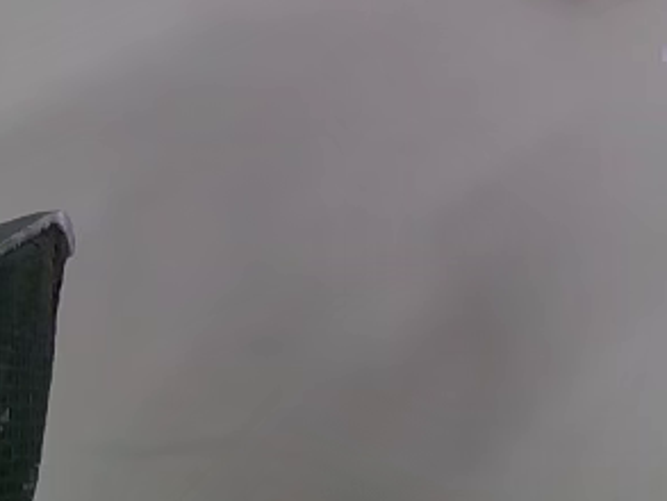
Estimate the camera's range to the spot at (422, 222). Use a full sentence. In this image, the depth of the spot at (422, 222) is roughly 195 millimeters.
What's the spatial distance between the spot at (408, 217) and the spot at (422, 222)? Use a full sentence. The estimated distance from the spot at (422, 222) to the spot at (408, 217) is 3 millimeters.
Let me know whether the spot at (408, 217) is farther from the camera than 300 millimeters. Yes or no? No
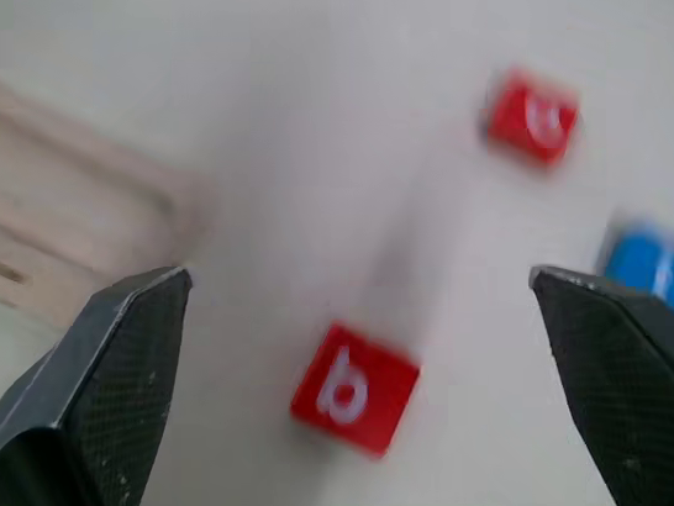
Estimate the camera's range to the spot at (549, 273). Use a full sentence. In this image, the depth of the spot at (549, 273) is roughly 96 millimeters.
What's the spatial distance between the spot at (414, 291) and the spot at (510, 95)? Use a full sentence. The estimated distance from the spot at (510, 95) to the spot at (414, 291) is 84 millimeters.
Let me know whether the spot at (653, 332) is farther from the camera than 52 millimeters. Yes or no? Yes
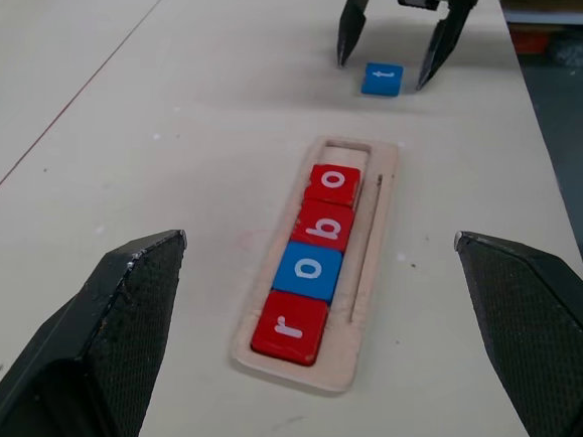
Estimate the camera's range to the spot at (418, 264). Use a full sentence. In this image, the depth of the spot at (418, 264) is roughly 216 millimeters.
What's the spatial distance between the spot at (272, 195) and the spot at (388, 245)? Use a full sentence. The estimated distance from the spot at (388, 245) to the spot at (272, 195) is 78 millimeters.
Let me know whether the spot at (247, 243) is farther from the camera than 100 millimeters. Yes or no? Yes
